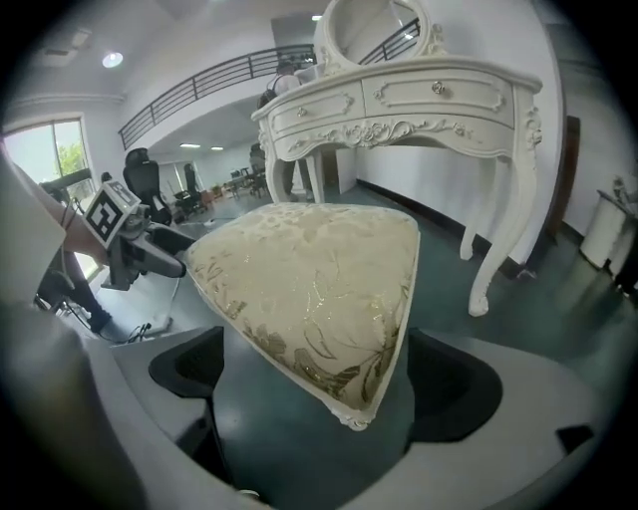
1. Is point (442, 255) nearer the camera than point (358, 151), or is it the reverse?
Point (442, 255).
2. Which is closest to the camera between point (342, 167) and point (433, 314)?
Point (433, 314).
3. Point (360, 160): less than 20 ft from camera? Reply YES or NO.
YES.
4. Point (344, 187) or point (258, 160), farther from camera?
Point (258, 160).
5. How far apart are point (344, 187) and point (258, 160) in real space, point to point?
6.2 ft.
